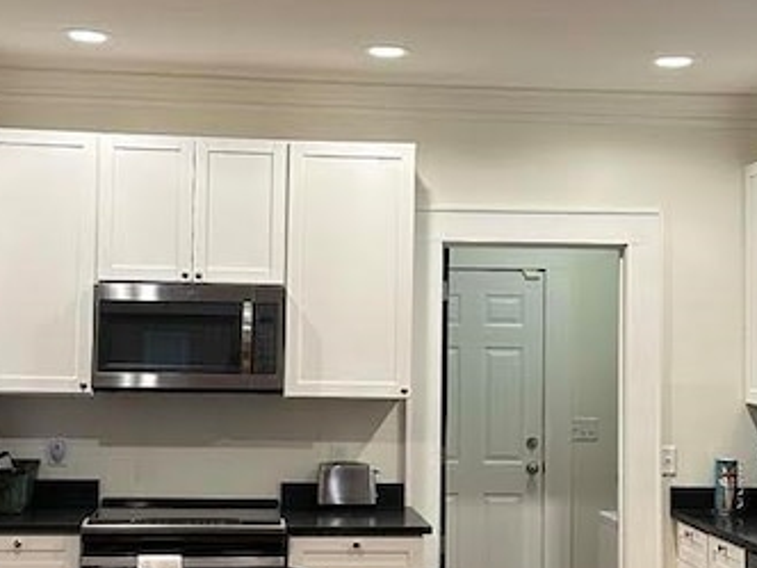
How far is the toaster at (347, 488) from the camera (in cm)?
555.5
